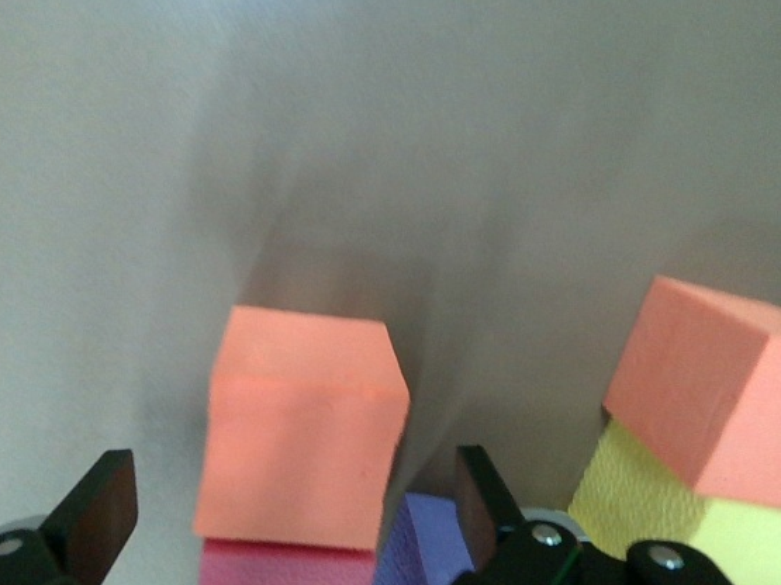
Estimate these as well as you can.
Input: Pulling a string tight with the orange block at x=307, y=393 as the anchor and the purple block at x=425, y=554 as the far end, which way does it stretch in the image, right or left?
Output: right
Input: If the aim is to nudge the purple block at x=425, y=554 so it ends up further from the pink block at x=235, y=566, should the gripper contact the purple block at x=425, y=554 on its right or left side from the camera's perspective?
Output: left
